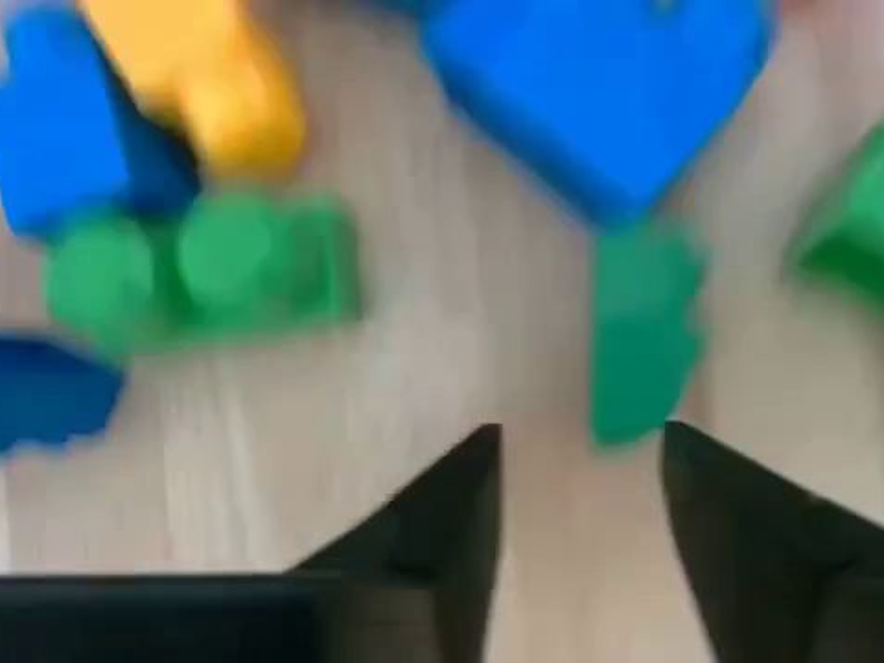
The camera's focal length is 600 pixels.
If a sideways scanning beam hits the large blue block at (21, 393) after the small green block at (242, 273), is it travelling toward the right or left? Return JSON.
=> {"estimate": "left"}
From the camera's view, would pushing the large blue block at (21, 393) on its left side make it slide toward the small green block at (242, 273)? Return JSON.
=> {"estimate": "yes"}
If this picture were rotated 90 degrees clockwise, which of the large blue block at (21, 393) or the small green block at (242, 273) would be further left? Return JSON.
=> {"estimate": "the large blue block"}
